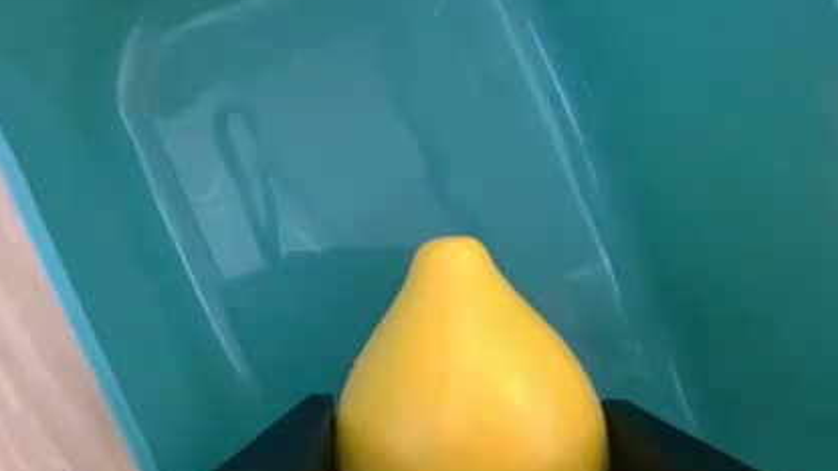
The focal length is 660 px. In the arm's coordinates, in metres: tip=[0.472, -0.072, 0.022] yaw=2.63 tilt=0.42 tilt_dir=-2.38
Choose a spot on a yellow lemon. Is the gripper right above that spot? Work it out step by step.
Yellow lemon: pixel (471, 437)
Going straight down, the gripper lands at: (483, 435)
Error right in the image ≈ -0.006 m
Error up in the image ≈ 0.002 m
Image right, in the arm's axes = (cos(yaw), sin(yaw)) = (cos(2.63), sin(2.63)) = (-0.872, 0.490)
Image up, in the arm's axes = (-sin(yaw), cos(yaw)) = (-0.490, -0.872)
Move = error right × image right + error up × image up = -0.006 × (-0.872, 0.490) + 0.002 × (-0.490, -0.872) = (0.004, -0.005) m
Target = tip + move = (0.472, -0.072) + (0.004, -0.005) = (0.476, -0.077) m
Distance to move = √(0.004² + (-0.005)²) = 0.006 m
Lined up (within 0.02 m)? 0.006 < 0.02, so yes
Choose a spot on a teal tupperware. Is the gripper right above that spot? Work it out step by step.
Teal tupperware: pixel (721, 215)
Going straight down, the gripper lands at: (483, 435)
Error right in the image ≈ 0.040 m
Error up in the image ≈ 0.037 m
Image right, in the arm's axes = (cos(yaw), sin(yaw)) = (cos(2.63), sin(2.63)) = (-0.872, 0.490)
Image up, in the arm's axes = (-sin(yaw), cos(yaw)) = (-0.490, -0.872)
Move = error right × image right + error up × image up = 0.040 × (-0.872, 0.490) + 0.037 × (-0.490, -0.872) = (-0.053, -0.013) m
Target = tip + move = (0.472, -0.072) + (-0.053, -0.013) = (0.419, -0.085) m
Distance to move = √((-0.053)² + (-0.013)²) = 0.055 m
Lined up (within 0.02 m)? 0.055 ≥ 0.02, so no
